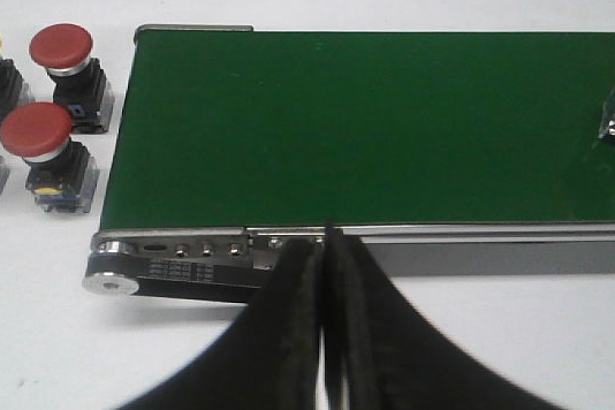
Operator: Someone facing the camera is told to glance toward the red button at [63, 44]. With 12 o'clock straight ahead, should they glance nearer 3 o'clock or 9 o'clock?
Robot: 3 o'clock.
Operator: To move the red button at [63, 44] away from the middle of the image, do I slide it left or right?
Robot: Left.
